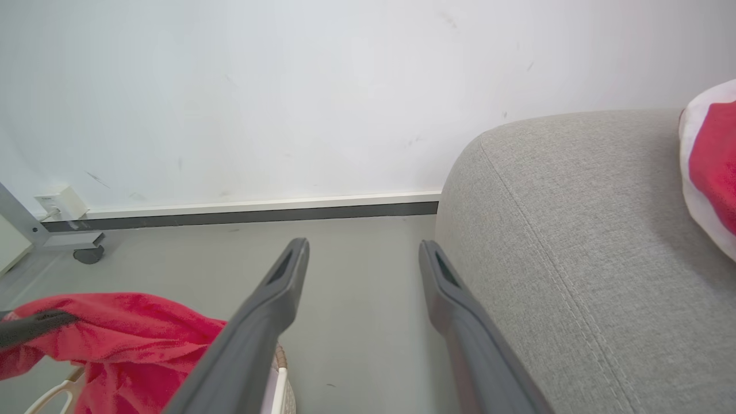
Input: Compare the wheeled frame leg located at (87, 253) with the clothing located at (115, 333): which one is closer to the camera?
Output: The clothing
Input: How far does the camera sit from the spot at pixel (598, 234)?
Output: 19.2 cm
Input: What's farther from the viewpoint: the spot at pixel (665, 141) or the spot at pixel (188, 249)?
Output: The spot at pixel (188, 249)
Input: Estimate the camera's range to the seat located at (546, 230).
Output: 21.8 cm
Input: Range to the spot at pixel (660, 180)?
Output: 20.4 cm
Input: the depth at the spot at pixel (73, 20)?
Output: 49.0 cm
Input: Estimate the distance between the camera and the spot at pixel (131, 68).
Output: 54.7 cm
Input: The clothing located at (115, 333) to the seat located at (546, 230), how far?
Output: 37.7 cm
